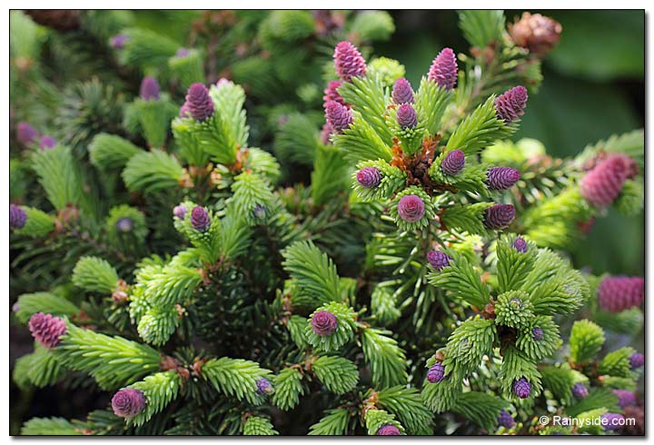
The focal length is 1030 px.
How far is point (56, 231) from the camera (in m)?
0.525
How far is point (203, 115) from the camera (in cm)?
48.6
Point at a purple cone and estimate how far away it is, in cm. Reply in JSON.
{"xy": [620, 293], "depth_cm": 54.2}
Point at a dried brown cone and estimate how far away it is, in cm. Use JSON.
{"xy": [56, 18], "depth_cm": 60.3}
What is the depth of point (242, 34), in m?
0.644
